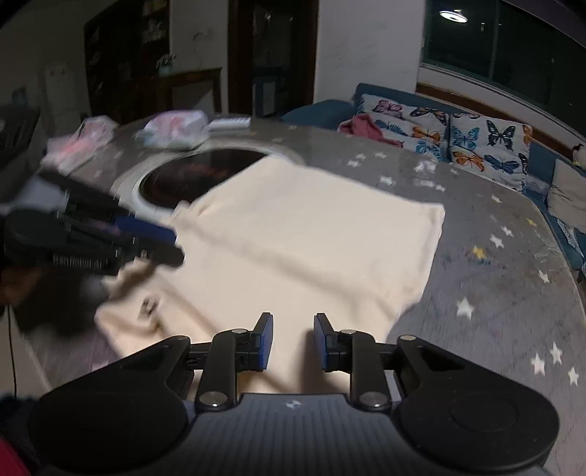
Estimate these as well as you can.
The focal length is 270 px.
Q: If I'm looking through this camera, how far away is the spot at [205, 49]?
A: The spot at [205, 49] sits about 78.8 inches away.
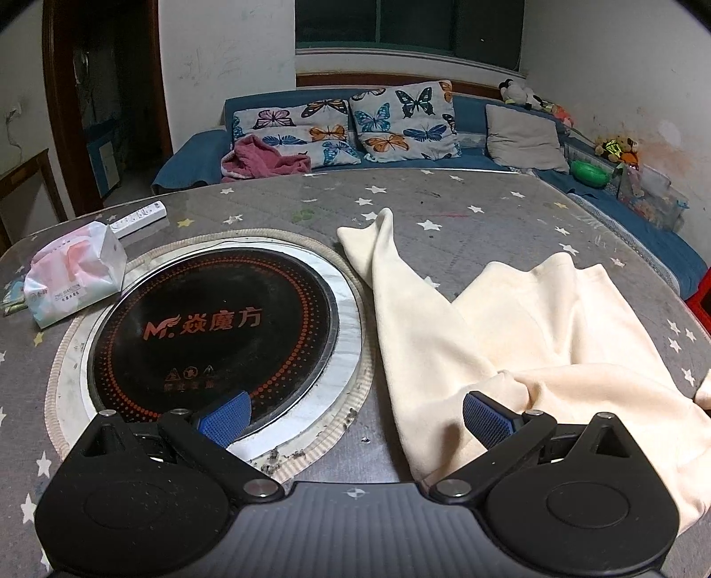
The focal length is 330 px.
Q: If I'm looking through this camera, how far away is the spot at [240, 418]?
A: The spot at [240, 418] sits about 4.9 inches away.
